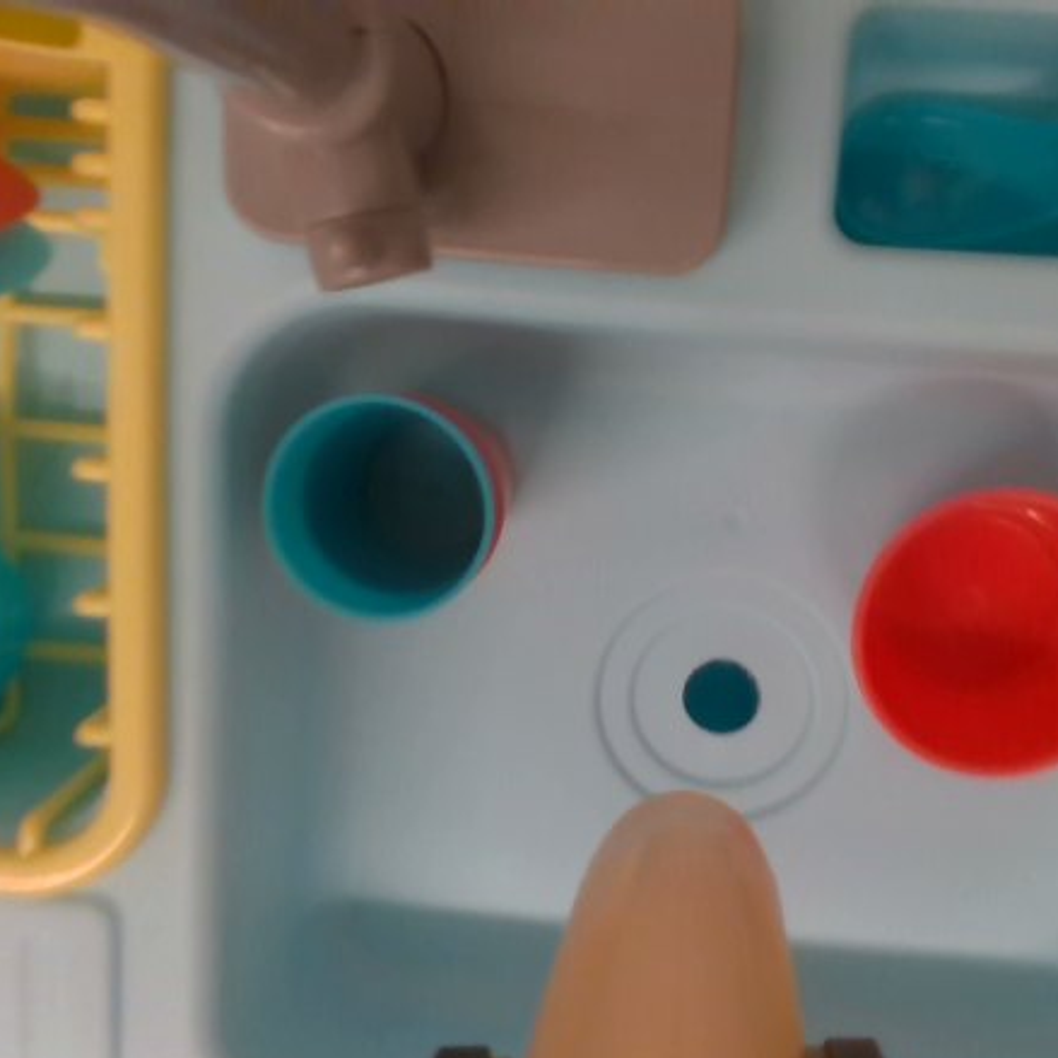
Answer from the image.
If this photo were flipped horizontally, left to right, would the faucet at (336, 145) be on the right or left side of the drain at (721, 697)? right
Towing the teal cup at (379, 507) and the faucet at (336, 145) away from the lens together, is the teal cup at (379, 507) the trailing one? no
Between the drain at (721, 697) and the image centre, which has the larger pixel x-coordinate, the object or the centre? the object
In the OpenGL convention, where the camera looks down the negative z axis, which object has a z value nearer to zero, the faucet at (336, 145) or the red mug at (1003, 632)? the faucet
